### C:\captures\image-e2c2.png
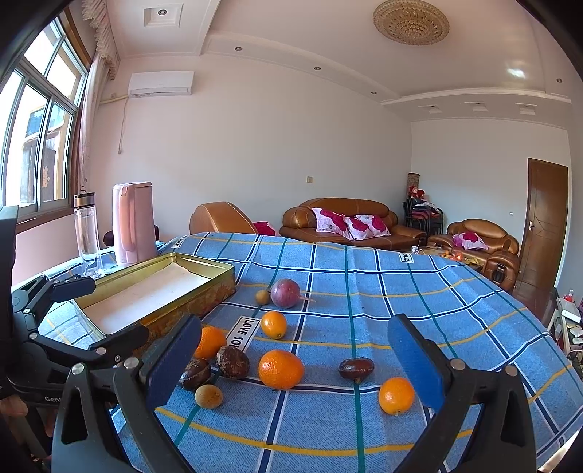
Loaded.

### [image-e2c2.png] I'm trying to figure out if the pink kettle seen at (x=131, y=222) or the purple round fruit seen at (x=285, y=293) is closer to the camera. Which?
the purple round fruit

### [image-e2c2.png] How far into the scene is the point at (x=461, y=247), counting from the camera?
around 99.4 inches

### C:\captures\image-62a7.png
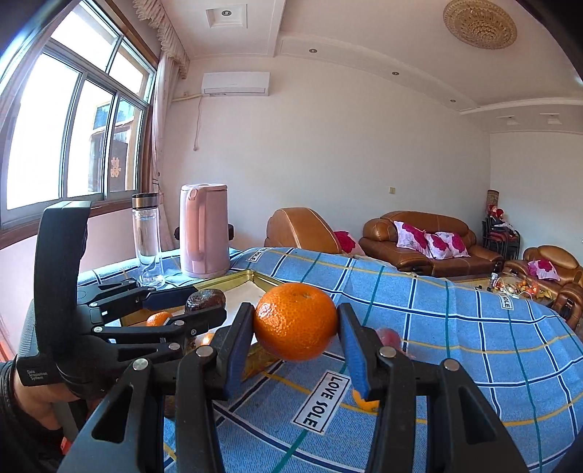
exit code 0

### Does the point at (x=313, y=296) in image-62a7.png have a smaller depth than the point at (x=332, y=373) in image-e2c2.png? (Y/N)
Y

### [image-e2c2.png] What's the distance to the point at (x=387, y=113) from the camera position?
around 135.1 inches

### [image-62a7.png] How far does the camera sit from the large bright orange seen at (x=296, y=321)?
around 3.9 inches

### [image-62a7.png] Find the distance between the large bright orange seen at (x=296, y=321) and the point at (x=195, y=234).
around 16.0 inches

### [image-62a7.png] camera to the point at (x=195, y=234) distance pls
around 17.4 inches

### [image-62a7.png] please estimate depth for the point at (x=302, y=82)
around 85.8 inches

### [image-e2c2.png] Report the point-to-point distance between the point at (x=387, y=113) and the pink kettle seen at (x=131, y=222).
around 176.7 inches

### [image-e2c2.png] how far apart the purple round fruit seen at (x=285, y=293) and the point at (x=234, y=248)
around 10.0 inches

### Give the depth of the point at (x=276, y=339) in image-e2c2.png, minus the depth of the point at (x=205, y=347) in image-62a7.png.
8.3 inches

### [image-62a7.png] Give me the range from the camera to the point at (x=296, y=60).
around 81.1 inches

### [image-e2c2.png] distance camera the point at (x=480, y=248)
around 93.4 inches

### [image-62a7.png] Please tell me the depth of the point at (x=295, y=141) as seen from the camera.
around 94.3 inches

